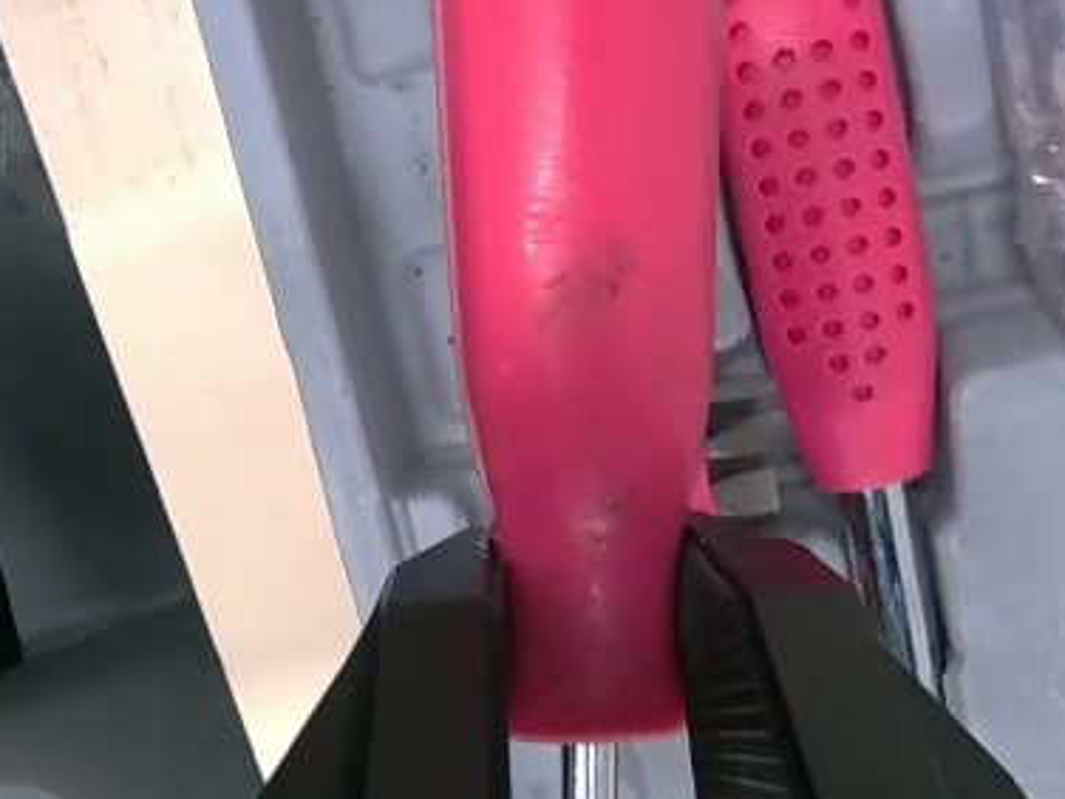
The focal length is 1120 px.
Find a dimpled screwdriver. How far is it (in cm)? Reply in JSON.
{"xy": [814, 114], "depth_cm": 13.1}
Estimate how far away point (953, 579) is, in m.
0.149
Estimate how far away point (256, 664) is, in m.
0.188
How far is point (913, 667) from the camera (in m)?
0.151
